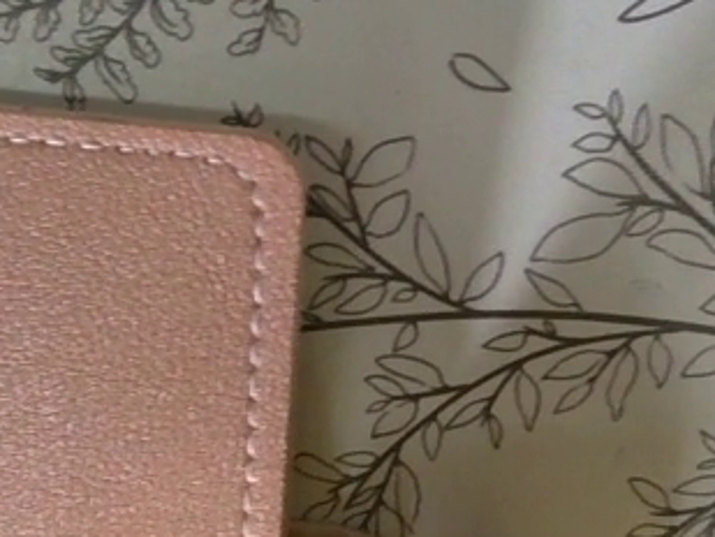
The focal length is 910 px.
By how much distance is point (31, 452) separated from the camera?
9.0 centimetres

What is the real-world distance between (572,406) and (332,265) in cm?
2.7

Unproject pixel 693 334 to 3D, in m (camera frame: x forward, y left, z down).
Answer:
(0.085, -0.032, 0.006)

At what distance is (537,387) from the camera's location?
0.288 ft

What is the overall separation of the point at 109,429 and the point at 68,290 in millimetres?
14

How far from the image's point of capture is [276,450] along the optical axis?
88 millimetres

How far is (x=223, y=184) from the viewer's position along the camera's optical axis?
0.082 metres

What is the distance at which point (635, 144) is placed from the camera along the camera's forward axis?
8.0 cm

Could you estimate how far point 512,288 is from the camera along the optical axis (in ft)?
0.279

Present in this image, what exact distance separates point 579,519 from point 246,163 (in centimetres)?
4.9

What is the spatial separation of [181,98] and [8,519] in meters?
0.046

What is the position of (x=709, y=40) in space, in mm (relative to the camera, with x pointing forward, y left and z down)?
(77, -31, -20)

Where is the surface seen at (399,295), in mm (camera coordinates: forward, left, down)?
(86, -4, 3)

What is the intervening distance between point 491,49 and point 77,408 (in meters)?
0.052

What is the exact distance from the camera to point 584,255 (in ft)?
0.274

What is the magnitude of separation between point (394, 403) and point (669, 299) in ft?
0.093

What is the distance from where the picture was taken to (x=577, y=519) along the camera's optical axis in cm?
9.2

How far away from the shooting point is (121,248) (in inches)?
3.30
